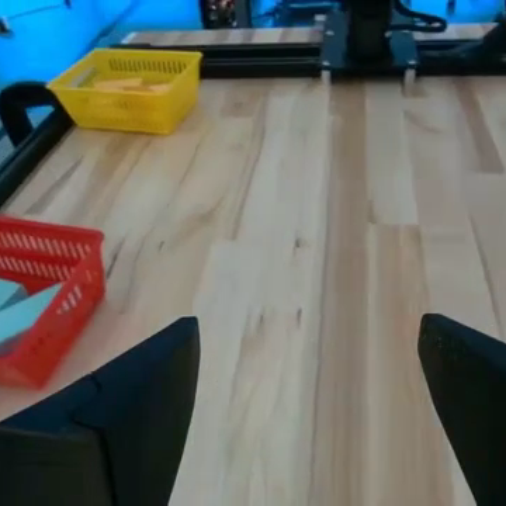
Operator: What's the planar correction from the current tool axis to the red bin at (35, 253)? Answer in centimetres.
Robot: You'd move 19.2 cm left and 6.3 cm down.
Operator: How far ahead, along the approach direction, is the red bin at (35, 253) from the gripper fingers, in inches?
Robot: I'd say 9.3 in.
